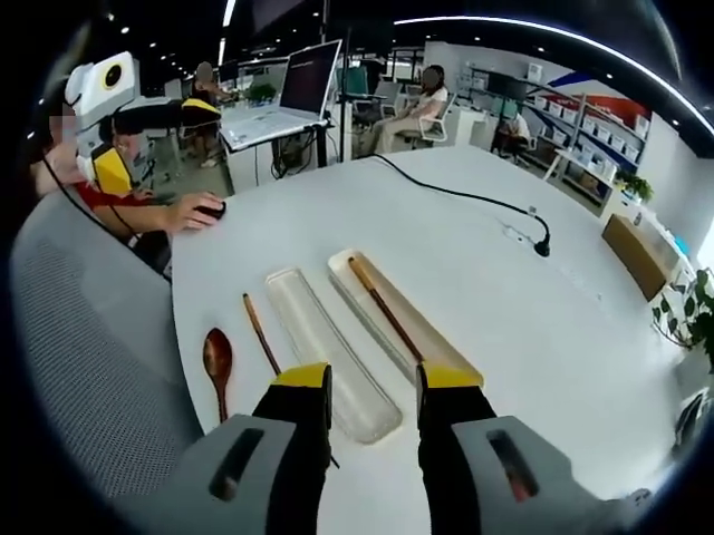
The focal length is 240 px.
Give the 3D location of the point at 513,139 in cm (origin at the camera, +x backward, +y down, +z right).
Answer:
(-348.7, -231.2, 277.3)

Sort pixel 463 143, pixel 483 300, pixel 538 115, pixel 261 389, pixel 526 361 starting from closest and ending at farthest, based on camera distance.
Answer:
pixel 261 389 < pixel 526 361 < pixel 483 300 < pixel 463 143 < pixel 538 115

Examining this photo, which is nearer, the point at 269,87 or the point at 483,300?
the point at 483,300

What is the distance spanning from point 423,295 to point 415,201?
0.253 meters

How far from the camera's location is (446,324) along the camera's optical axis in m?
0.269

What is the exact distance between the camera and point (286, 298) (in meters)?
0.285

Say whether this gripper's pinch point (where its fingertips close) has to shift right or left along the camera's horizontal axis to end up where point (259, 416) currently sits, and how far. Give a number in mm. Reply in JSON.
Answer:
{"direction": "left", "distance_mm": 49}

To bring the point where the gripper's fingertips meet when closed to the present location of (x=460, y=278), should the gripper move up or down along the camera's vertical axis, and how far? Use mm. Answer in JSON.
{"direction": "up", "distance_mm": 29}

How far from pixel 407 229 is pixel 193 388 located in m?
0.402

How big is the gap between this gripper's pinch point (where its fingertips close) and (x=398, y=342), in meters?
0.124

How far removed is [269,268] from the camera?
1.059 feet

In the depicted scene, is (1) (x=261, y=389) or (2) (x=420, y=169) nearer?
(1) (x=261, y=389)

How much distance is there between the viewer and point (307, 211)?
0.436 meters

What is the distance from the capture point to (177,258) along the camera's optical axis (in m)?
0.325

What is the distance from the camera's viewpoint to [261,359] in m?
0.222

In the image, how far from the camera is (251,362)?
0.714 feet

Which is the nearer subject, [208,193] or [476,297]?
[476,297]

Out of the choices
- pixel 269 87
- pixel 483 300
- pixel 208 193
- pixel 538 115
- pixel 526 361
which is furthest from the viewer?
pixel 538 115

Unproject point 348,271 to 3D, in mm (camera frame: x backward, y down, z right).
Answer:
(-320, 16, -28)

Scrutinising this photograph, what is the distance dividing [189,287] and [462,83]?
6685 mm

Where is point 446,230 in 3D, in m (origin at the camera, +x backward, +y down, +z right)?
(-0.413, -0.054, 0.141)

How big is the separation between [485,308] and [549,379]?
139mm

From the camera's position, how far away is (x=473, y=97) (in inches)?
165.33

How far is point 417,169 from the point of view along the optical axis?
2.050ft

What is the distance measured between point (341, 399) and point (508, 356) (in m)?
0.200

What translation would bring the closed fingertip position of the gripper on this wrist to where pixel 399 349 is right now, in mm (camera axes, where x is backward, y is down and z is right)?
(-110, 40, 21)

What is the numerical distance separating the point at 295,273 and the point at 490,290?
281 millimetres
